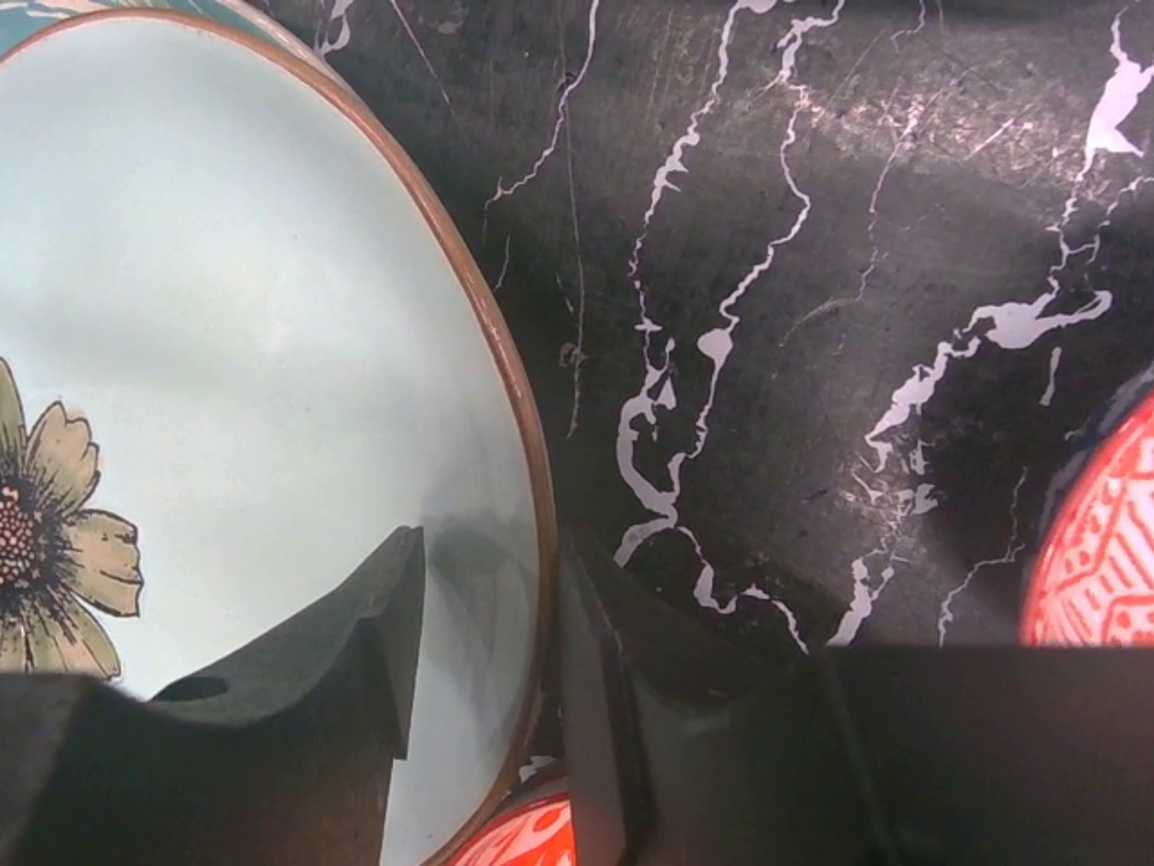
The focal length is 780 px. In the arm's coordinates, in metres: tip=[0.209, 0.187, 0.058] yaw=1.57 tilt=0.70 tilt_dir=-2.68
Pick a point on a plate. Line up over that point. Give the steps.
Plate: at (244, 397)
Going straight down, the gripper lands at: (456, 533)
Offset right in the picture ≈ -0.058 m
Offset up in the picture ≈ 0.019 m
Picture right, in the arm's axes = (cos(yaw), sin(yaw)) = (cos(1.57), sin(1.57)) = (0.001, 1.000)
Picture up, in the arm's axes = (-sin(yaw), cos(yaw)) = (-1.000, 0.001)
Move = offset right × picture right + offset up × picture up = -0.058 × (0.001, 1.000) + 0.019 × (-1.000, 0.001) = (-0.019, -0.058) m
Target = tip + move = (0.209, 0.187) + (-0.019, -0.058) = (0.190, 0.129) m
Length of the move = √((-0.019)² + (-0.058)²) = 0.061 m
Lined up to begin with (within 0.02 m)? 0.061 ≥ 0.02, so no
